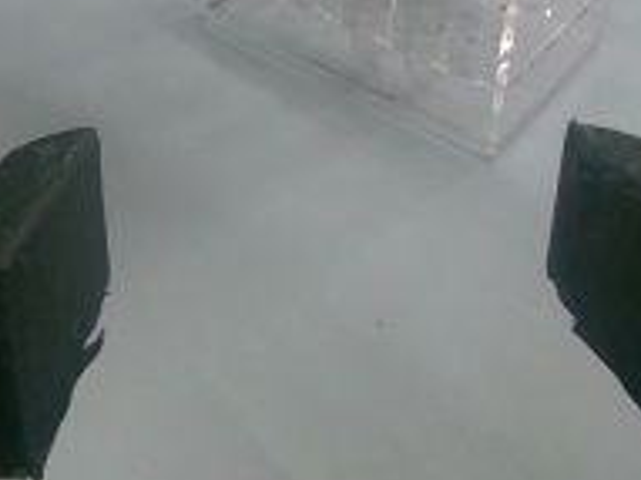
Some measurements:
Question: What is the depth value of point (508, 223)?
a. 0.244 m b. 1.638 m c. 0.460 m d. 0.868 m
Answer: a

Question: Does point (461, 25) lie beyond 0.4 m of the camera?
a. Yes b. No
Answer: b

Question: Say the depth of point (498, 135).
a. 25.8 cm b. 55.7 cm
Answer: a

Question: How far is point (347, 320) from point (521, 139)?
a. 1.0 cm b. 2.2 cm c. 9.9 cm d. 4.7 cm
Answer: c

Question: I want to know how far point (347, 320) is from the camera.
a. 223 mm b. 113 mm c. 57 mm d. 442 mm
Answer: a

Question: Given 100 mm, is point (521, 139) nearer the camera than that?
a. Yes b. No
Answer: b

